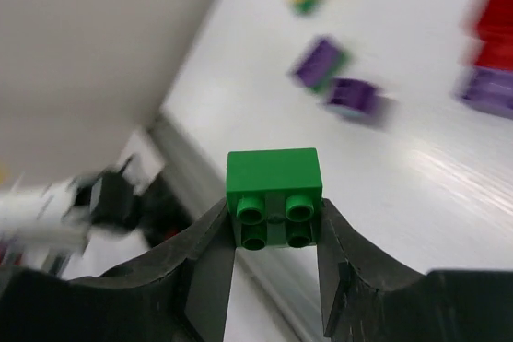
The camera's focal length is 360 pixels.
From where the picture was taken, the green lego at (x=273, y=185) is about 119 millimetres away.
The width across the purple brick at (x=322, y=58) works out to 33 millimetres.
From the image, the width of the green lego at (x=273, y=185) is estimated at 32 millimetres.
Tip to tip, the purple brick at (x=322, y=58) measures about 57 millimetres.
